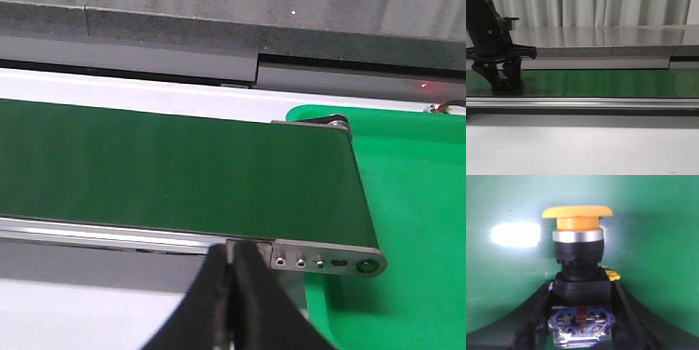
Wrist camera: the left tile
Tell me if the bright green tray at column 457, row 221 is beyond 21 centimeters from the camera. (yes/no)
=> yes
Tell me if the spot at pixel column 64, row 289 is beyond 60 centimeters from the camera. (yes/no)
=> no
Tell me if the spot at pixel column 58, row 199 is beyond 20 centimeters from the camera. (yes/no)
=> yes
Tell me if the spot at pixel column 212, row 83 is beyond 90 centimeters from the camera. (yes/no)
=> no
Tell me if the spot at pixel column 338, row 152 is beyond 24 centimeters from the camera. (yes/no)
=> yes
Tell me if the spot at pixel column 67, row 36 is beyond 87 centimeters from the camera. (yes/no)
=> no
